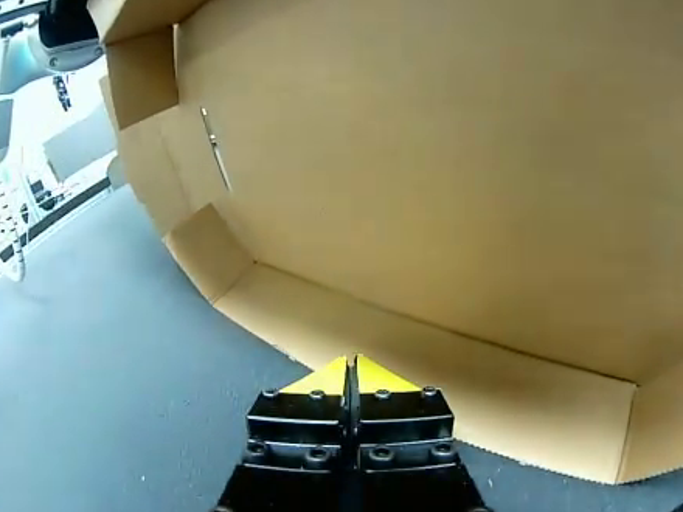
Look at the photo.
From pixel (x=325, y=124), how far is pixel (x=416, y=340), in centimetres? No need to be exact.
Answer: My estimate is 8 cm.
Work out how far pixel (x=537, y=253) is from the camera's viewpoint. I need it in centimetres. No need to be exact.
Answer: Approximately 7 cm.
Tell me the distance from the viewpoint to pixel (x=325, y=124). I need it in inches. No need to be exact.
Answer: 4 in or so.
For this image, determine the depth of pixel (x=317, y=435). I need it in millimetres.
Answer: It's roughly 75 mm from the lens.
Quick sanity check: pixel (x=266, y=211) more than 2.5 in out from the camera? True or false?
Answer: True.
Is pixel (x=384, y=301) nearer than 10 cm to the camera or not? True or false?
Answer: False.
